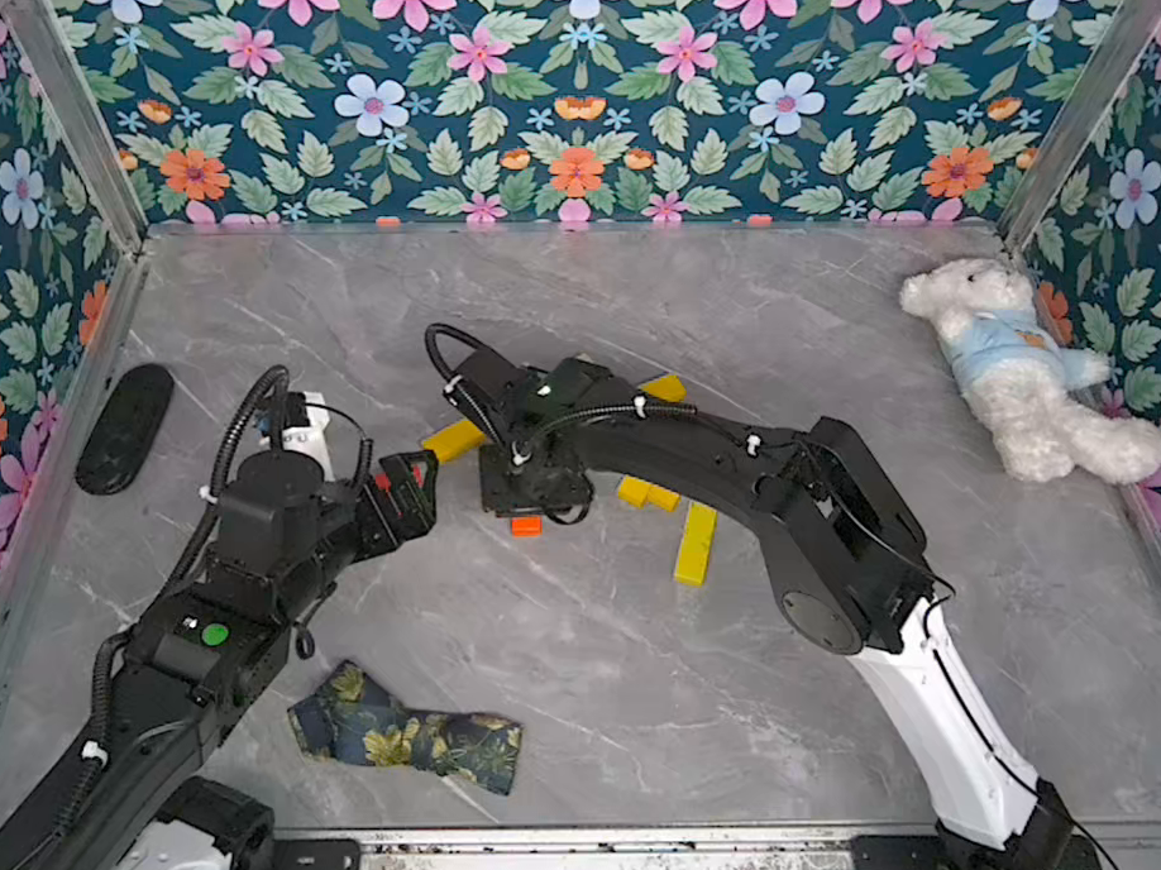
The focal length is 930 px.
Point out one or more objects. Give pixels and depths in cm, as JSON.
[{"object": "white teddy bear blue shirt", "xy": [1021, 382], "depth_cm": 96.4}, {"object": "dark floral cloth", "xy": [350, 716], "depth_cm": 80.7}, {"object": "black oval pad", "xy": [134, 401], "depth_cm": 101.9}]
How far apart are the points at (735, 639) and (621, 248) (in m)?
0.520
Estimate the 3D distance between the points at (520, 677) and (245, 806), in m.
0.275
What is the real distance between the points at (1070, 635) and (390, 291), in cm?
82.0
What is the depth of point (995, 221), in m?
1.262
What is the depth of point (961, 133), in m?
1.151
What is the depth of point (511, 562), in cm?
93.5
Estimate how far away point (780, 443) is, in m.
0.611
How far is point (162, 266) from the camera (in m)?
1.201
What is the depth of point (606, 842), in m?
0.783
